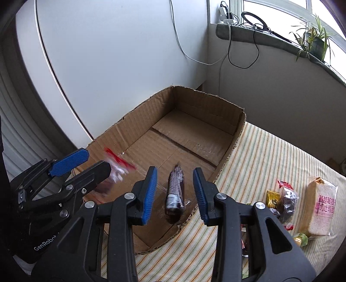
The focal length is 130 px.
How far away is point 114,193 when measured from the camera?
18.4 centimetres

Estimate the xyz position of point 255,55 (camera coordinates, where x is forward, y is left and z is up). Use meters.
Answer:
(0.414, -0.354, 0.352)

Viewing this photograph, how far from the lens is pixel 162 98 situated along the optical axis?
27.0cm

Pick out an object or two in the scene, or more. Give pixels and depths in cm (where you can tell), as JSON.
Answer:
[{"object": "white panel", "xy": [120, 65], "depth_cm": 24.3}, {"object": "purple wrapper", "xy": [175, 191]}, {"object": "green jelly cup", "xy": [300, 239]}, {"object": "yellow sachet", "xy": [273, 198], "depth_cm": 15.2}, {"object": "bagged bread loaf", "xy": [320, 208]}, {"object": "cardboard box", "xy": [201, 121], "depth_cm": 27.6}]

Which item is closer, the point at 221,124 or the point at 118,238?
the point at 118,238

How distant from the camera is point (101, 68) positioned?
20.7cm

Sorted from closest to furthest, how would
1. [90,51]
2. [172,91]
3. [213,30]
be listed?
[90,51]
[172,91]
[213,30]

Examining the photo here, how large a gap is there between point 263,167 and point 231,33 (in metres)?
0.546

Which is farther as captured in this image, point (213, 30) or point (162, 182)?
point (213, 30)

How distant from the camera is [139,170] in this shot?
0.214 metres

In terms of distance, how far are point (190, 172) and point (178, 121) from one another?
0.385ft

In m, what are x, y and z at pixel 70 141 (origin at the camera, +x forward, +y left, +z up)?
(0.203, 0.202, -0.009)

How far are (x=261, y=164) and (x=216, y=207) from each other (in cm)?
18.5

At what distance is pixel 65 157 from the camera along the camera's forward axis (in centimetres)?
11.3

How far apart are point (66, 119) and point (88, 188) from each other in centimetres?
16.6

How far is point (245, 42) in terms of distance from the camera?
0.401 metres

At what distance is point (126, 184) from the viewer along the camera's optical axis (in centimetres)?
19.8

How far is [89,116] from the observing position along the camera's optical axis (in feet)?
0.757
